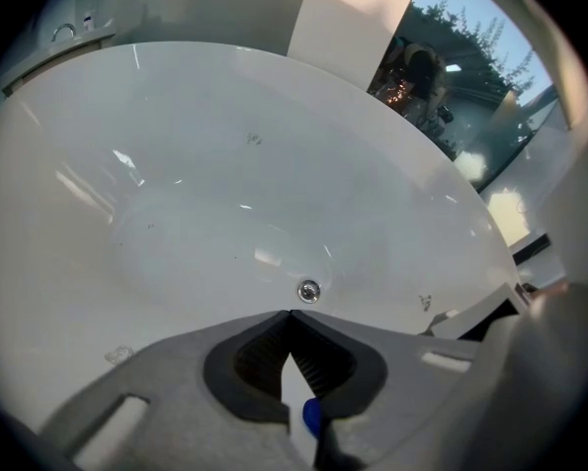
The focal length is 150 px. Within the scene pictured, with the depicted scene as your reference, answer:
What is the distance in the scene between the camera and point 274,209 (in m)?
0.423

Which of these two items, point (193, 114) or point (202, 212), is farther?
point (202, 212)

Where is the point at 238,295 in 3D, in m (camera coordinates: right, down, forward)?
(-0.161, 0.175, 0.402)

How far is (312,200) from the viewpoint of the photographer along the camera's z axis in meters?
0.404

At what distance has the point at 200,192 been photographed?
0.394m

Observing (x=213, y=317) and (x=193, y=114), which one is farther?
(x=213, y=317)

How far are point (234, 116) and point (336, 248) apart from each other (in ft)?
1.469

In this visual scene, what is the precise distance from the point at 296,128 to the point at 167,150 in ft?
1.193

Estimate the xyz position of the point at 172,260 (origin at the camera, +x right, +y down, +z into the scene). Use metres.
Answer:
(-0.363, 0.074, 0.368)

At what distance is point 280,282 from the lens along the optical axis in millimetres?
436

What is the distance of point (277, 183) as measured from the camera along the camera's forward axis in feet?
1.293

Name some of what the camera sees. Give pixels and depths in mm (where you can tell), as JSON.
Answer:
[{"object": "white bathtub", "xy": [193, 178], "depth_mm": 377}, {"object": "blue cloth", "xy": [310, 416]}]

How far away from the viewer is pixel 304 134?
314 mm

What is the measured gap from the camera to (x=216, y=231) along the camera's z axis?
1.367 ft

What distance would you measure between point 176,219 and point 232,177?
0.219m

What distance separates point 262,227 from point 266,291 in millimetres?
192

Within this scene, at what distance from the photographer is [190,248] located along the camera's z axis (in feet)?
1.286
